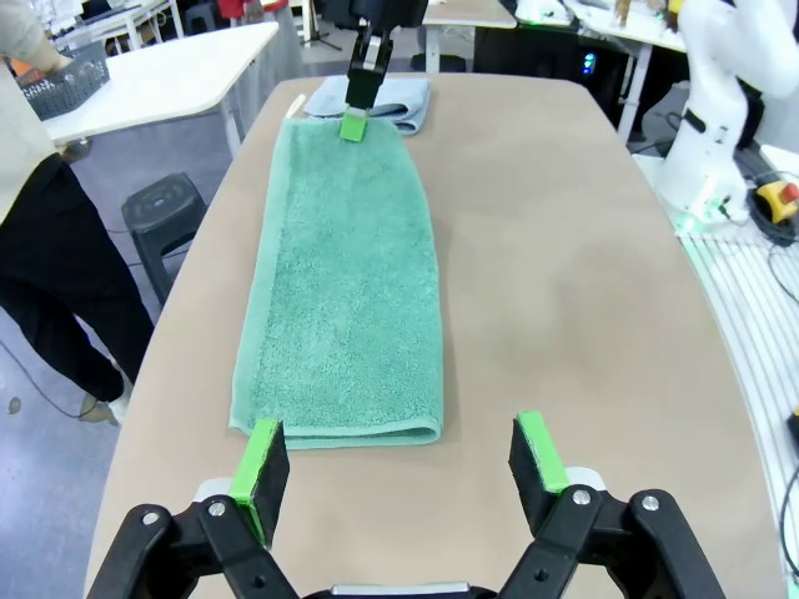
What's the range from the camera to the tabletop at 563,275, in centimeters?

The depth is 45.4 centimeters.

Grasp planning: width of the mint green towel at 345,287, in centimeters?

18.6 centimeters or so.

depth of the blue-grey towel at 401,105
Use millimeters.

About 642 millimeters from the camera.

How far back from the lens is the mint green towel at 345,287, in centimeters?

That's 44.0 centimeters.

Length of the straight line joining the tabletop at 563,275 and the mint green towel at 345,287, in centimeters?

~22.6 centimeters

